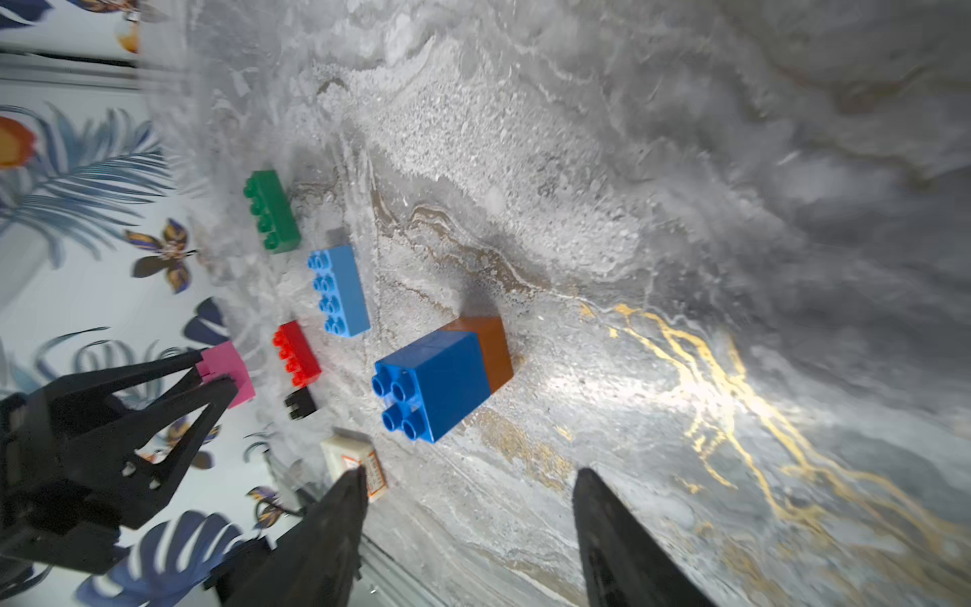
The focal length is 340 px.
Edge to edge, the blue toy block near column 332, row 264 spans 0.031 meters.
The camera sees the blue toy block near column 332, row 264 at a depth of 0.241 meters.
